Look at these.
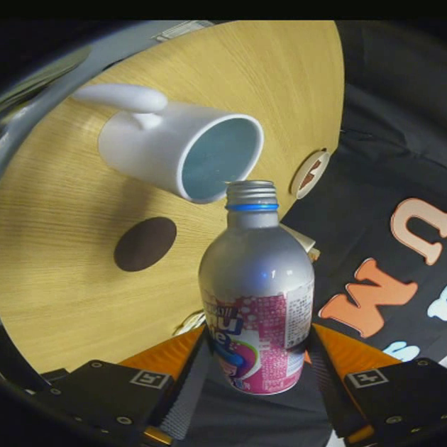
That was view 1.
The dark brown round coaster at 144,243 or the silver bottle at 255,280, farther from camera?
the dark brown round coaster

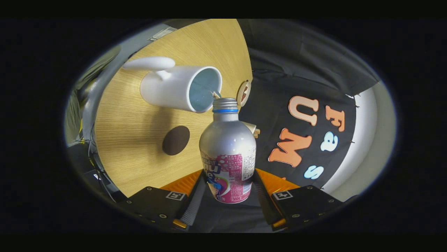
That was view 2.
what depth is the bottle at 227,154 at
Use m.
0.107 m

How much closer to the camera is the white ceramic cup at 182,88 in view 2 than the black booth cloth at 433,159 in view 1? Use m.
0.592 m

